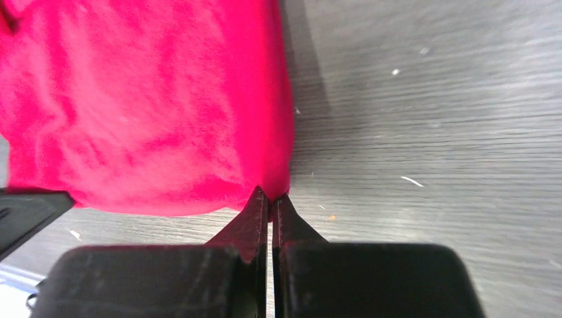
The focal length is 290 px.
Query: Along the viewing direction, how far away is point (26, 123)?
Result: 19 cm.
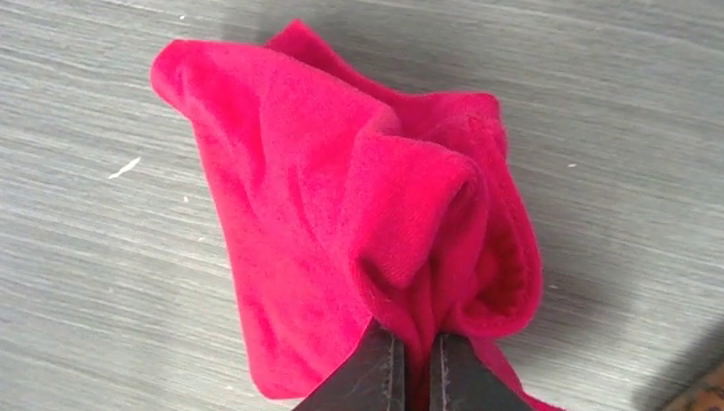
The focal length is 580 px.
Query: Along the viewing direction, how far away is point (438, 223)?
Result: 12 cm.
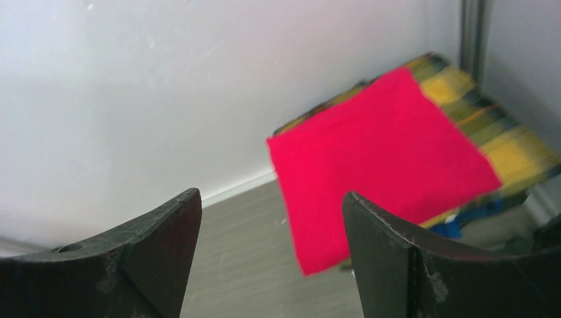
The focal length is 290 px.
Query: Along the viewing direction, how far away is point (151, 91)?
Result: 47 cm.
